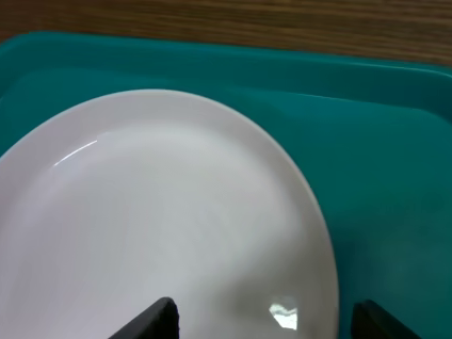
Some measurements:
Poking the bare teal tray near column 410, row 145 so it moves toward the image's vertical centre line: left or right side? Right
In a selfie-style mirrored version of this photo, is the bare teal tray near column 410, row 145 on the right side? No
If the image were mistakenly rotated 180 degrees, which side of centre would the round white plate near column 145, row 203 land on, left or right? Right
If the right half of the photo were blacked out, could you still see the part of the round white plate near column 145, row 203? Yes
